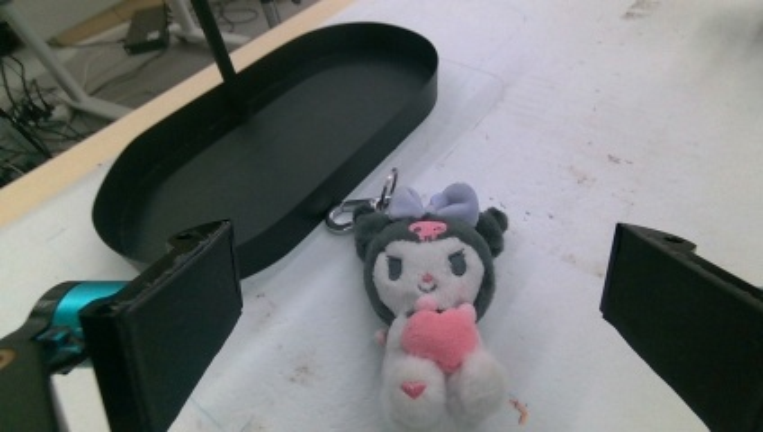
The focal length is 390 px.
Which of the black tray at (252,159) or the pink heart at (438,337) would throw a shadow covering less area if both stood equally far from a single light?
A. the black tray
B. the pink heart
=> B
On a crowded shelf, which would be easier to squeeze into a gap, the black tray at (252,159) or the pink heart?
A. the pink heart
B. the black tray
=> A
Laying a cloth over one half of the frame, left or right, which half leaves the part of the black tray at (252,159) covered?
A. right
B. left
=> B
